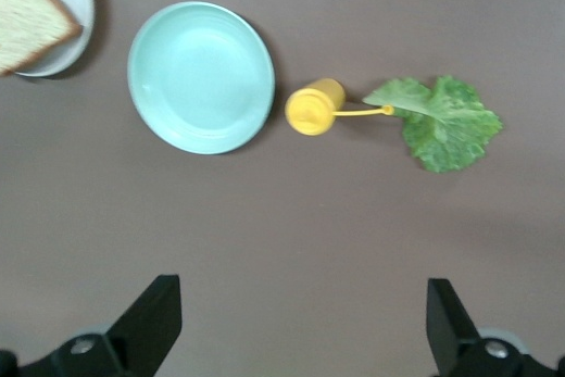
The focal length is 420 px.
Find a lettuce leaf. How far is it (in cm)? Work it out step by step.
Location: (449, 127)
Edges: (404, 78), (477, 159)
Span in the image = √((477 - 404)² + (159 - 78)²) = 109 px
True span ≈ 14.0 cm
Depth = focal length · true span / span in the image = 420 · 14.0 / 109 = 53.9 cm
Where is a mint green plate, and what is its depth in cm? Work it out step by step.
Location: (200, 73)
Edges: (201, 2), (201, 153)
Span in the image = 153 - 2 = 151 px
True span ≈ 20.0 cm
Depth = focal length · true span / span in the image = 420 · 20.0 / 151 = 55.6 cm
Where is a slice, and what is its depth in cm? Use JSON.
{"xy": [29, 21], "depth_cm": 55.9}
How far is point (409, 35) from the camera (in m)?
0.53
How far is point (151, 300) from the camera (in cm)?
12.9
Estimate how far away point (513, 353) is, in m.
0.10
